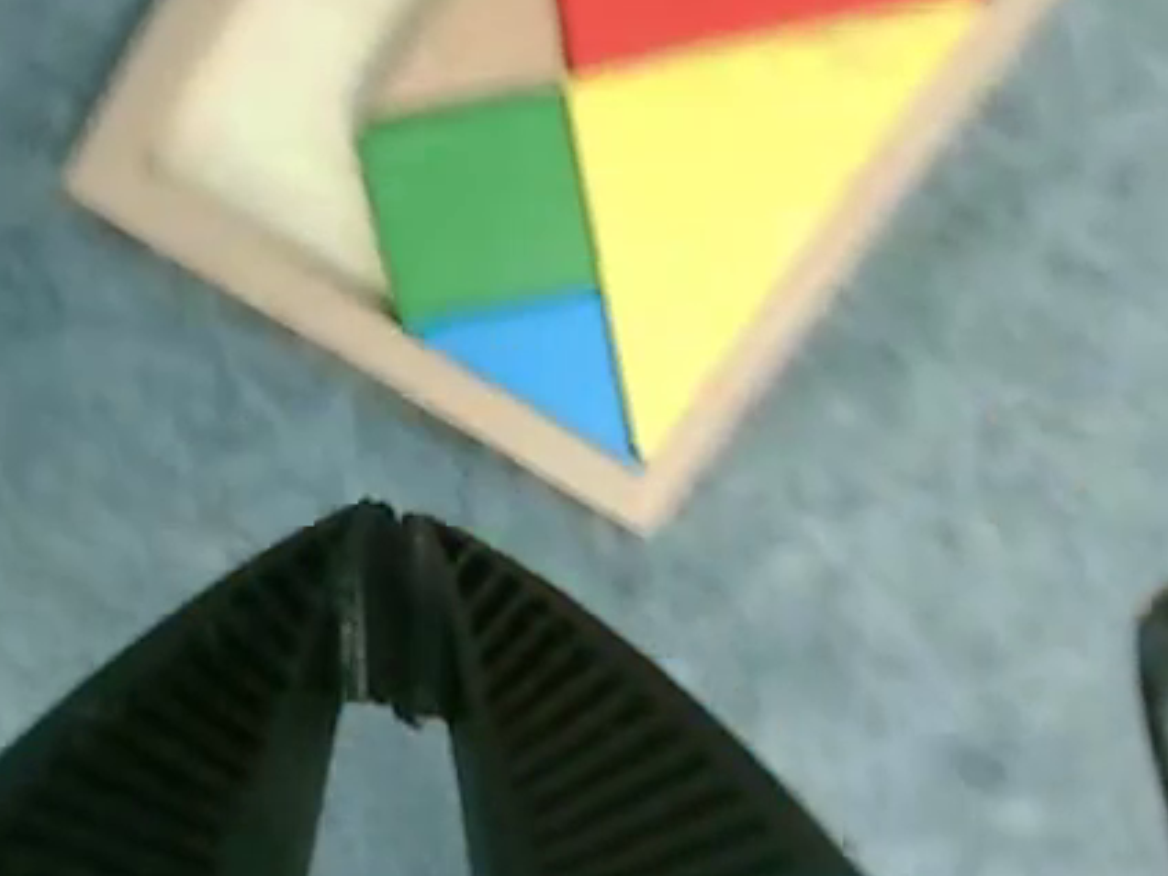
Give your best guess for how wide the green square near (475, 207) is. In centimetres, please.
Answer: 3.4
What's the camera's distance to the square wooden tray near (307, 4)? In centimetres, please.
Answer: 20.7
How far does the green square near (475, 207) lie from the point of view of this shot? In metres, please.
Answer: 0.209
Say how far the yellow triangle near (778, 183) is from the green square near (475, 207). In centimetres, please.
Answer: 5.1
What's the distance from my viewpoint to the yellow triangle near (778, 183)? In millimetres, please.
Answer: 208
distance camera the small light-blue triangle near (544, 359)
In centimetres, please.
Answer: 21.7
